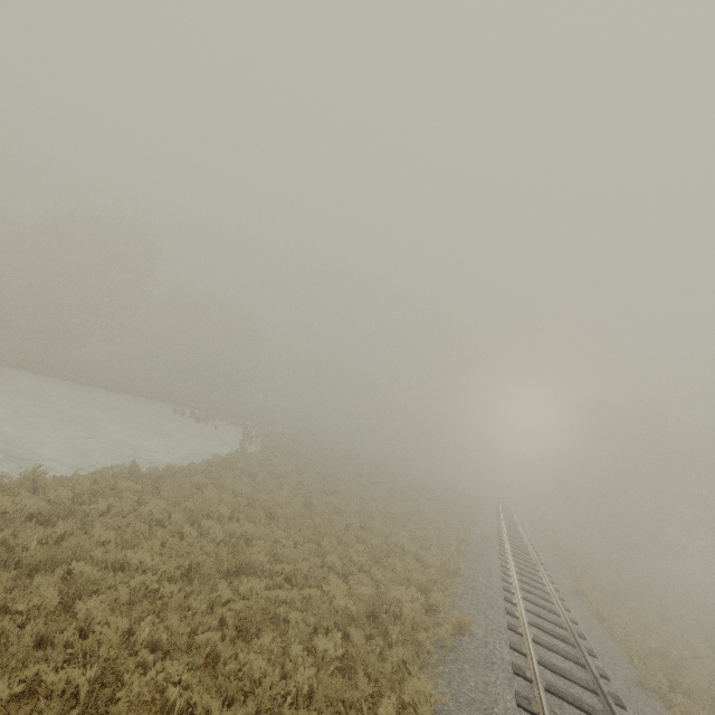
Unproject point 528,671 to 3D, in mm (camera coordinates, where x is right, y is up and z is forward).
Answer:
(3909, -7168, 8148)

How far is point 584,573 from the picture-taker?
23453 mm

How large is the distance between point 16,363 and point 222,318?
103 feet

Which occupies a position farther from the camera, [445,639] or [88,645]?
[445,639]

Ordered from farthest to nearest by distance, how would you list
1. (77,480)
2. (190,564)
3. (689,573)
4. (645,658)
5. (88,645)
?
(689,573) → (645,658) → (77,480) → (190,564) → (88,645)

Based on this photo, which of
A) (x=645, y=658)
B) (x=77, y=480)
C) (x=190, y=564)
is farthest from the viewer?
(x=645, y=658)

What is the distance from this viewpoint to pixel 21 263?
114 feet

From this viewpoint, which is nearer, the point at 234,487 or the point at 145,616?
the point at 145,616

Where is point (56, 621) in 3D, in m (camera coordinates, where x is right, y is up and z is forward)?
(-5.03, -4.41, 5.97)

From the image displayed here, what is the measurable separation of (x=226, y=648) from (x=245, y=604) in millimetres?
1358

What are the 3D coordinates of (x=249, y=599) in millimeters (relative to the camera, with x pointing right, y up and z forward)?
(-2429, -5449, 8055)

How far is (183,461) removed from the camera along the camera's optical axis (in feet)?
60.7

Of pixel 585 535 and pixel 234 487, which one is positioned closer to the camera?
pixel 234 487

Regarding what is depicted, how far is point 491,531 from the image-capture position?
84.8ft

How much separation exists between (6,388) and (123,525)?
20.2m

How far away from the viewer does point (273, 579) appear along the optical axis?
9422 millimetres

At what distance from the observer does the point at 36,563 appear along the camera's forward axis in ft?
21.1

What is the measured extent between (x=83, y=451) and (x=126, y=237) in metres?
33.8

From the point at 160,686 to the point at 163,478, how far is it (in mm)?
10543
